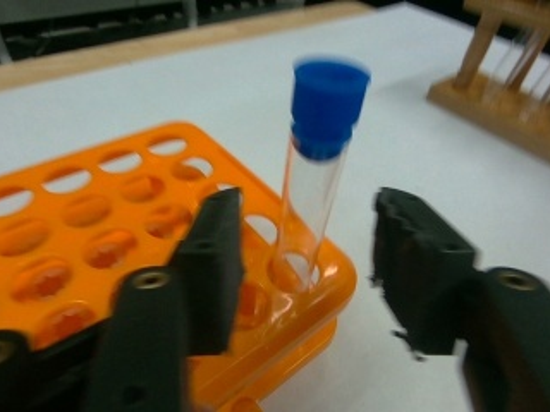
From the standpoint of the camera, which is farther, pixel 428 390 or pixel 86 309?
pixel 428 390

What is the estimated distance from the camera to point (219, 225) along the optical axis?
8.3cm

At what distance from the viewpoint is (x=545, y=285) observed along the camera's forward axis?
0.215 feet

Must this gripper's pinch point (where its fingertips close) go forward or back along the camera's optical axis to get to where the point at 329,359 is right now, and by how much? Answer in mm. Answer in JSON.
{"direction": "forward", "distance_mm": 42}

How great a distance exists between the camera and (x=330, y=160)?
89 mm

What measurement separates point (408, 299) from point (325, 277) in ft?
0.157

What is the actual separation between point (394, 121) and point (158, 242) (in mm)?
229

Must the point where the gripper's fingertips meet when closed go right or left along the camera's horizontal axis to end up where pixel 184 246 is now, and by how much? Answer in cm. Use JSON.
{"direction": "left", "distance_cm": 2.8}

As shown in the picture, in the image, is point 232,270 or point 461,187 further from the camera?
point 461,187

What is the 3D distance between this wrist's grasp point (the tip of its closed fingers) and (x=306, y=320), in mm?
29

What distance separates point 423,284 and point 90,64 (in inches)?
15.64

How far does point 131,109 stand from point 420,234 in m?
0.259

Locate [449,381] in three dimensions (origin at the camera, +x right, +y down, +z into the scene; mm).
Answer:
(72, 73, 152)

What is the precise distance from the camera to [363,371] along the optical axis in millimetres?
153

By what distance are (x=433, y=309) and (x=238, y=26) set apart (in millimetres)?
477

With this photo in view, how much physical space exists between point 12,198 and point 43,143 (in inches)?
4.29

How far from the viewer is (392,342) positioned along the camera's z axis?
16.3 centimetres

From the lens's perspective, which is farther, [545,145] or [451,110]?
[451,110]

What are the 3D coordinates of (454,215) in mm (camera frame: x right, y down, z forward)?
(108, 6, 225)

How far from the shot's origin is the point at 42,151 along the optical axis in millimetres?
237

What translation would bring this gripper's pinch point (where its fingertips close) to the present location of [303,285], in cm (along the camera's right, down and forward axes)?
(0.0, 1.8, 0.8)

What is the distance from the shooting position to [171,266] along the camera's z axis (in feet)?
0.242

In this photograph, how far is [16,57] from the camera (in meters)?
1.582

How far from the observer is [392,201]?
0.304ft

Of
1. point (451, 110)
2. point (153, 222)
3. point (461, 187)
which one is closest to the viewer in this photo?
point (153, 222)

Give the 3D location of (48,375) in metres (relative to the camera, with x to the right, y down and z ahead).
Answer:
(-0.038, 0.028, 0.062)

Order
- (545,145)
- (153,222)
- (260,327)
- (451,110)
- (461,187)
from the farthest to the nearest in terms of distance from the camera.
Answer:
(451,110) > (545,145) > (461,187) > (153,222) > (260,327)
